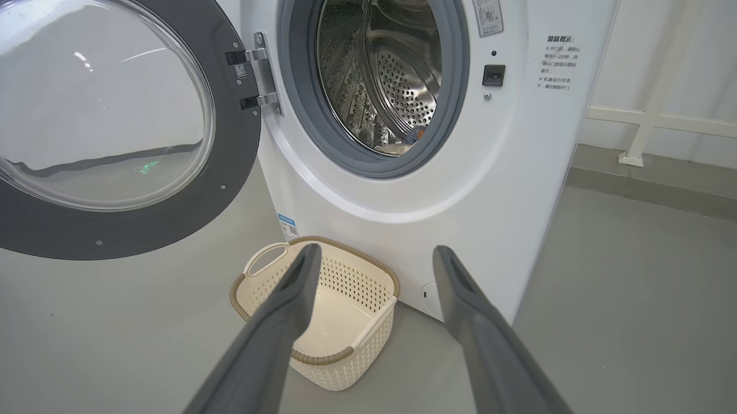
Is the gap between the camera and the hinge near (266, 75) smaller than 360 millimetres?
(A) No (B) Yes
(A) No
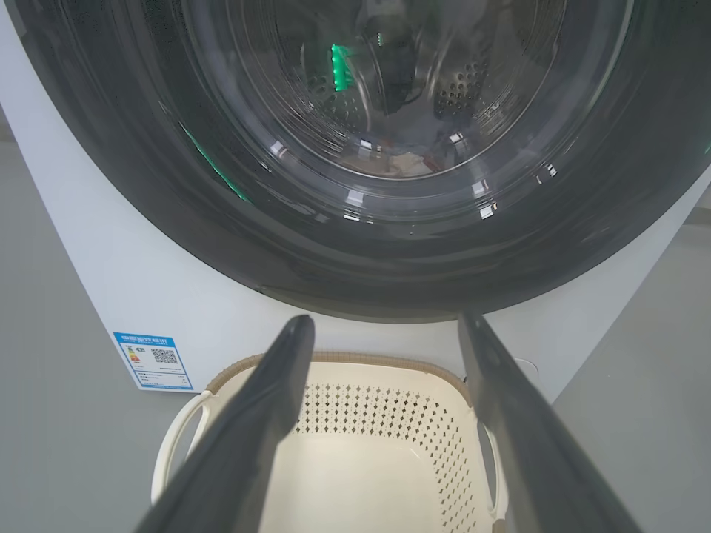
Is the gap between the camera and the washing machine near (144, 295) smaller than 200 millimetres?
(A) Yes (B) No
(B) No
